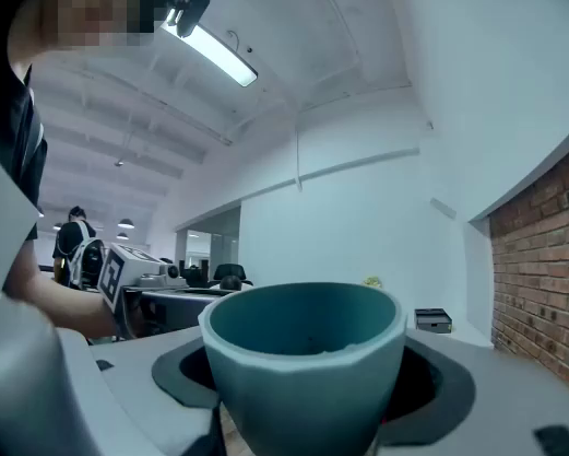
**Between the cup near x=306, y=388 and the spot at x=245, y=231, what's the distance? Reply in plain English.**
Close to 7.6ft.

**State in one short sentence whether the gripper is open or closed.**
The gripper is open, with its jaws spread apart around the teal container.

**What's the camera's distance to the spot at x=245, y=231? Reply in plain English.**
Maybe 7.5ft.

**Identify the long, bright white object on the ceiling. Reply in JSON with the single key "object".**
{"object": "ceiling light"}

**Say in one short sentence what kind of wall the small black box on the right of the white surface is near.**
The black box is near a brick wall.

